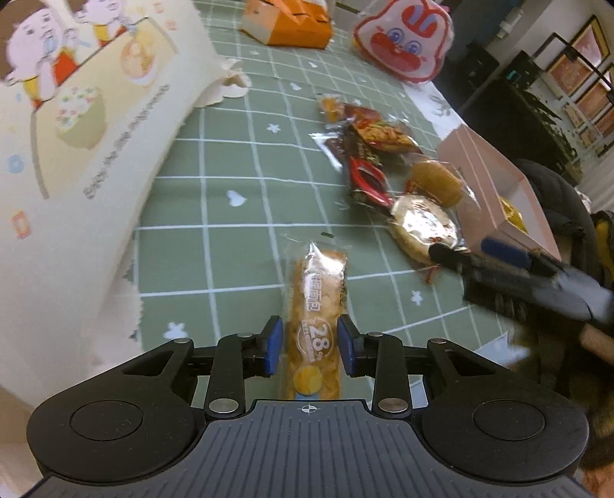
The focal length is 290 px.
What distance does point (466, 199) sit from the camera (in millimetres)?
331

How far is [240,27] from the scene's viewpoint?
1.266ft

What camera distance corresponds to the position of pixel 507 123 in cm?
167.3

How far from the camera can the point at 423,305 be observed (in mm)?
245

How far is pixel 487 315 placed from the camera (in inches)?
10.95

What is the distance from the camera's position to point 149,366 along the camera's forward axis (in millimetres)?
74

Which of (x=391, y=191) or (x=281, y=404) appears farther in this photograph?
(x=391, y=191)

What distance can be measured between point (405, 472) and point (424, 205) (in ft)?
0.884

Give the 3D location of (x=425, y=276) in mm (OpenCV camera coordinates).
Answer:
(115, 23, 263)

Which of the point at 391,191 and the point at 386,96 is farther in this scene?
the point at 386,96

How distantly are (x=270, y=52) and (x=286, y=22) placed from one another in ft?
0.200

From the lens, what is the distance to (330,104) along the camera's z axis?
31.3 cm

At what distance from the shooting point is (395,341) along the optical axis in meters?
0.094

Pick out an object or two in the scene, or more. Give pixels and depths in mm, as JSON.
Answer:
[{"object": "green checked bench", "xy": [238, 161], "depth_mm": 237}, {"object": "big cream bag", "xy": [77, 134], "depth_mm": 102}, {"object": "long orange snack bar", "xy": [317, 307], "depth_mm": 137}]

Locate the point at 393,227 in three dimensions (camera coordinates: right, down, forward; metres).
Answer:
(0.079, -0.023, 0.259)

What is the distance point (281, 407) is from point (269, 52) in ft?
1.541

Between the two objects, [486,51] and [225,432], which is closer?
[225,432]

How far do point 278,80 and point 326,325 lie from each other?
333 mm
